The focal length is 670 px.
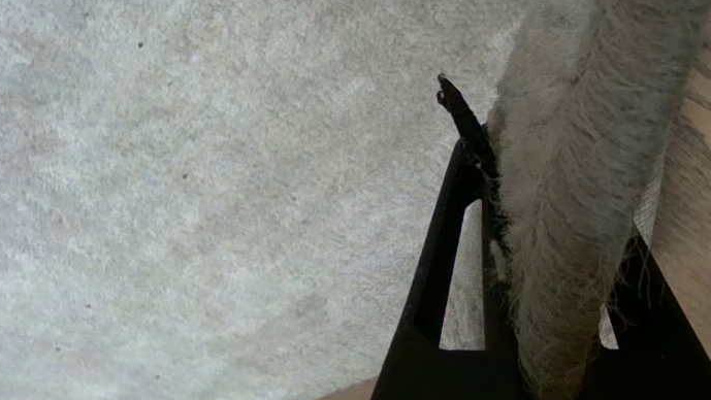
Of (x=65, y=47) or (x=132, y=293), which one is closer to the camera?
(x=65, y=47)

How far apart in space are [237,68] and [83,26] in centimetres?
6.8

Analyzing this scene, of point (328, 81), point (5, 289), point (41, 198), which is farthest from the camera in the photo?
point (5, 289)

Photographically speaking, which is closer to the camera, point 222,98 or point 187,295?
point 222,98

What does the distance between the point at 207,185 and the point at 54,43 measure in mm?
110

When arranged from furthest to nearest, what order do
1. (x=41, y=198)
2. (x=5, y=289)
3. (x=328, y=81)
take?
(x=5, y=289)
(x=41, y=198)
(x=328, y=81)

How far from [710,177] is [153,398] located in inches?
22.19

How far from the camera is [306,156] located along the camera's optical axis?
37.0 cm

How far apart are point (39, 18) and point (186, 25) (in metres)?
0.066

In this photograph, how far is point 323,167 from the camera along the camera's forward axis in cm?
37.4

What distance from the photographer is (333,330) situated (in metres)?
0.533

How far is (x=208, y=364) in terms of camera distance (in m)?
0.618

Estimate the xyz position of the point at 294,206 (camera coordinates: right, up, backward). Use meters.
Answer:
(-0.036, -0.003, -0.409)

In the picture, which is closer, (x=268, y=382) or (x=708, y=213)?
(x=708, y=213)

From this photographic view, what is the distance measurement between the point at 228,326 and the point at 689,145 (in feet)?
1.219

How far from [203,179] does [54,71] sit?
0.094 m

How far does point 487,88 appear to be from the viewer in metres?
0.312

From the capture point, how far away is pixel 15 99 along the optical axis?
367 mm

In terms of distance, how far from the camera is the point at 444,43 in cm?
29.3

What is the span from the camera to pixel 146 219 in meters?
0.441

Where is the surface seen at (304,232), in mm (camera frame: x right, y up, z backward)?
(-31, -19, -428)

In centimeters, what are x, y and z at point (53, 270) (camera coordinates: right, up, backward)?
(-21.0, -4.9, -51.2)

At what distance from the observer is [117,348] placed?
610 millimetres
